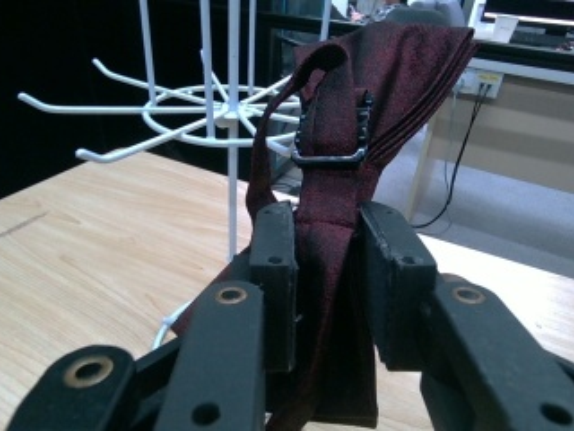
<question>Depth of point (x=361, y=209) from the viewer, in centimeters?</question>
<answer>9.8</answer>
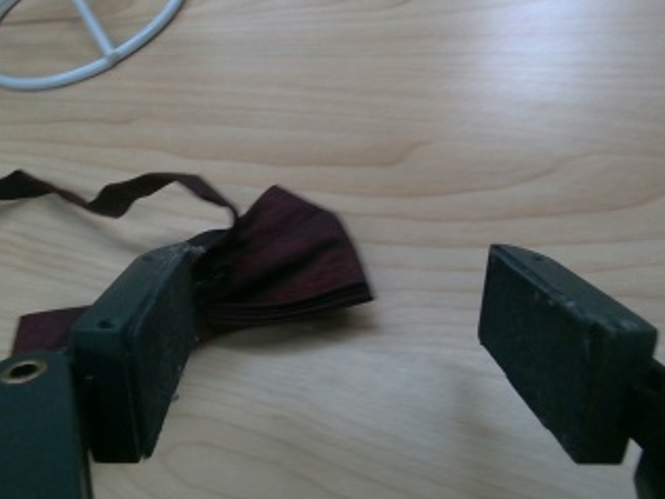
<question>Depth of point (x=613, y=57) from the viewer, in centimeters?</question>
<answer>18.7</answer>
